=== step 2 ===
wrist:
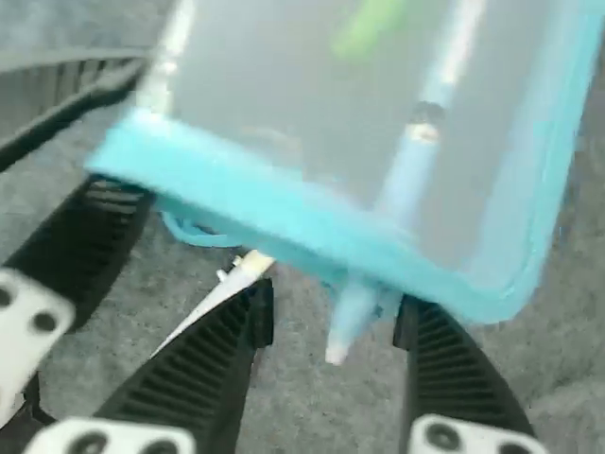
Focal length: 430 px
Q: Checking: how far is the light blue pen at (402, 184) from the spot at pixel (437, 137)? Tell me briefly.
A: Best guess: 2.1 centimeters.
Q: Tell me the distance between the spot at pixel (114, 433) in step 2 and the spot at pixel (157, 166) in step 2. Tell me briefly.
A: Straight line: 6.0 centimeters.
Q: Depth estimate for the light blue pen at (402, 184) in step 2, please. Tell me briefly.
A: Maybe 12.9 centimeters.
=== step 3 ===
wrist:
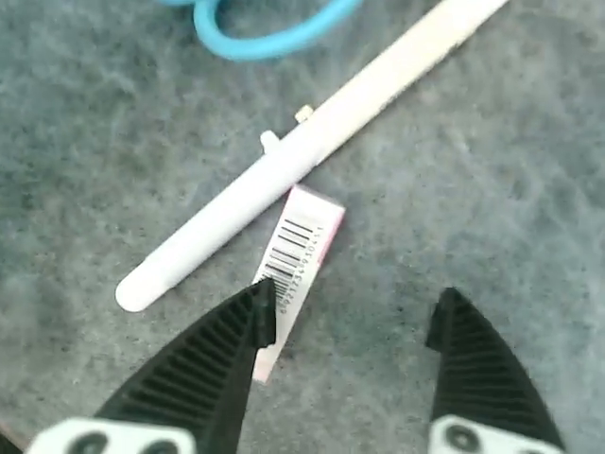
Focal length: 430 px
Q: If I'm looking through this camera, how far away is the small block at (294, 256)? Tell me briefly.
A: About 11.9 centimeters.
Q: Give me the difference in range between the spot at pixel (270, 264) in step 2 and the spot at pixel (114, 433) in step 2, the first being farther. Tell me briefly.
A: Something like 15.0 centimeters.
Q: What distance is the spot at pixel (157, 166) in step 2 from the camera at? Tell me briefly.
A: It's 10.5 centimeters away.
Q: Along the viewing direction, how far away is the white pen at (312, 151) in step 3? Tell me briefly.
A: It's roughly 11.8 centimeters from the lens.
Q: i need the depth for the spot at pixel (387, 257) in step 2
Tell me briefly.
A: It's about 11.9 centimeters away.
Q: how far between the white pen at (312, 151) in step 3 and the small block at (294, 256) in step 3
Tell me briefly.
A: My estimate is 3.0 centimeters.
